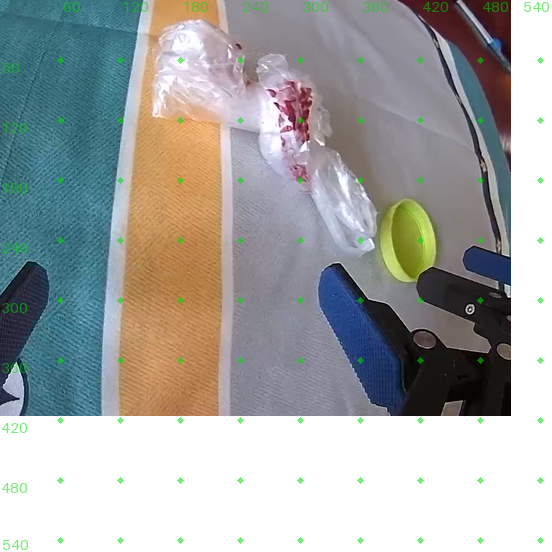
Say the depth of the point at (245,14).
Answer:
221 millimeters
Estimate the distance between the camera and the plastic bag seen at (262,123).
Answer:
162 millimeters
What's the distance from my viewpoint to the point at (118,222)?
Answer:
141 millimeters
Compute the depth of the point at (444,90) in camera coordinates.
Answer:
344 millimeters
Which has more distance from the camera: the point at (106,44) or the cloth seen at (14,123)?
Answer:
the point at (106,44)
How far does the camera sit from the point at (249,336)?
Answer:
155 millimeters
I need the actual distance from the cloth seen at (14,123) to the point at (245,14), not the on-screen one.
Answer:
176 millimeters
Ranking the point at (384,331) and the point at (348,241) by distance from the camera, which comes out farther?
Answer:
the point at (348,241)
